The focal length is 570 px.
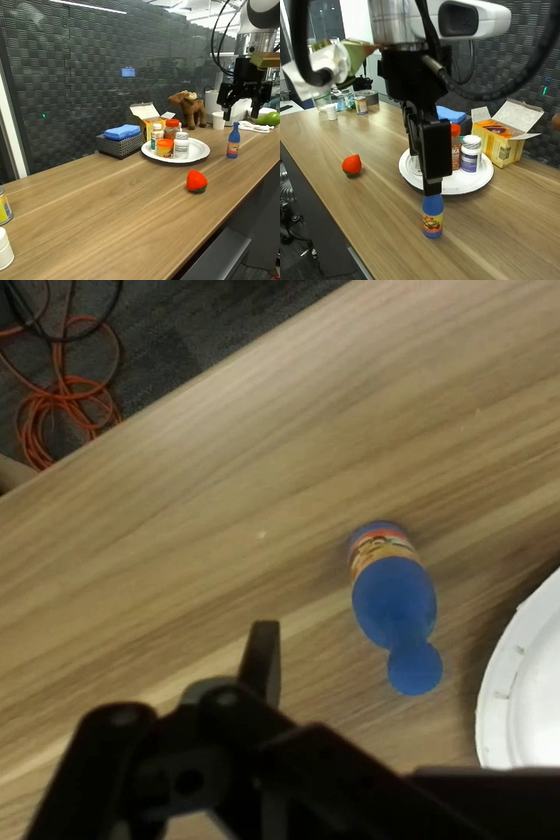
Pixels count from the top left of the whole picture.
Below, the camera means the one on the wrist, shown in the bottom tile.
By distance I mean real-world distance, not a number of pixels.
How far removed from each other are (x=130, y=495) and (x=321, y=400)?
0.099m

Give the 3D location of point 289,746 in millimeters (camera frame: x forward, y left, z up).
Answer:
(93, -2, -30)

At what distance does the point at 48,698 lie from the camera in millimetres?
316

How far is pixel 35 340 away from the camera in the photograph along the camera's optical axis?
4.236ft

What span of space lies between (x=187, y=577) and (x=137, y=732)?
18.4 centimetres

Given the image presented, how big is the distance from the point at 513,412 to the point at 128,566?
19.4 centimetres

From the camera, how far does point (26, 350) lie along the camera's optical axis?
1301 millimetres

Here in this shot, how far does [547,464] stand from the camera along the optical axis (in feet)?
0.835

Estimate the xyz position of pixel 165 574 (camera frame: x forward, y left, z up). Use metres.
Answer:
(0.287, 0.056, -0.007)

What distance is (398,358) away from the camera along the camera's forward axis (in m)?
0.243

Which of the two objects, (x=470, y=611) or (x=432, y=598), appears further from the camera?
(x=470, y=611)

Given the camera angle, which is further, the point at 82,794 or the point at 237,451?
the point at 237,451

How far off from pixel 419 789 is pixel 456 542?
0.672 feet

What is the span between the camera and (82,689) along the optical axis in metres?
0.313

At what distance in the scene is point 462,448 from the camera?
0.255 metres

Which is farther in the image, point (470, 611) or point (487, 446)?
point (470, 611)

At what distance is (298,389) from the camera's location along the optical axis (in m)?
0.251

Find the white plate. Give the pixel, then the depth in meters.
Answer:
[550, 685], 0.293 meters

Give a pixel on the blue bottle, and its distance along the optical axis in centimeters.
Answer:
(393,599), 19.9 centimeters
